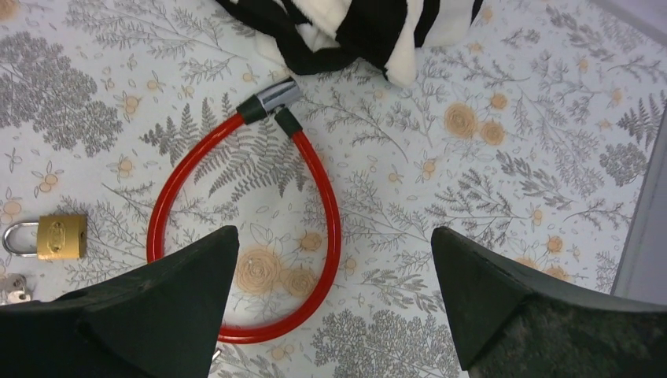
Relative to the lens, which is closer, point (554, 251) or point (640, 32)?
point (554, 251)

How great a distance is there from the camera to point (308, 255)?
12.89 inches

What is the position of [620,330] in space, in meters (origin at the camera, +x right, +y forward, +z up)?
(0.043, 0.051, -0.021)

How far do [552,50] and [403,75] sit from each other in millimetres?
229

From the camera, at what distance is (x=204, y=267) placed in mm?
113

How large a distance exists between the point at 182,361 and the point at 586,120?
48.1 centimetres

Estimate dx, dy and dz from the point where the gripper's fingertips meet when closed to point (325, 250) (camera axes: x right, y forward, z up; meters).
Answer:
(-0.010, 0.181, -0.038)

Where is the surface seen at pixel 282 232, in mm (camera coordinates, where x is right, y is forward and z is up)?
(-51, 325, -38)

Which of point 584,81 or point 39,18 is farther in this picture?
point 584,81

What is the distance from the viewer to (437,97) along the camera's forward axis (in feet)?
1.22

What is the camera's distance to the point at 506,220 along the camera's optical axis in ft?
1.22

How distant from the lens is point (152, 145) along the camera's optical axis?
1.025 ft

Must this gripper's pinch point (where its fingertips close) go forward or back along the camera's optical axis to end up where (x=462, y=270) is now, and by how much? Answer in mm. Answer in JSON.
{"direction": "back", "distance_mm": 35}

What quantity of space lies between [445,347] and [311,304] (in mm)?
146

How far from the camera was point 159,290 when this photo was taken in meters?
0.08

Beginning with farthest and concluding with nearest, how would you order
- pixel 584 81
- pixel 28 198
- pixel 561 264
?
pixel 584 81 → pixel 561 264 → pixel 28 198

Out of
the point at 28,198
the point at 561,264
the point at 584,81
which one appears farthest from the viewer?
the point at 584,81

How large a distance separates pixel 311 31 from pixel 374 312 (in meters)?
0.27

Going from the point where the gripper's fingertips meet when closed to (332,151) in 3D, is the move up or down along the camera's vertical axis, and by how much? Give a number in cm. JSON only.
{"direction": "up", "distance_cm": 6.0}

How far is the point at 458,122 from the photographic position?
1.223 ft

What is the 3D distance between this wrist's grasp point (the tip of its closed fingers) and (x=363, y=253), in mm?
195

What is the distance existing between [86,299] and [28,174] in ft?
1.01

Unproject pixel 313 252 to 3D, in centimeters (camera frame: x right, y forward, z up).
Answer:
(-2.2, 32.9, -5.7)

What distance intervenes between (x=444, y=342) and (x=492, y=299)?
28.6cm

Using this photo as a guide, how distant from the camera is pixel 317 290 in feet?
1.04

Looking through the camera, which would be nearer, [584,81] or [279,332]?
[279,332]

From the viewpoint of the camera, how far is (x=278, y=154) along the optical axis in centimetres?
33.3
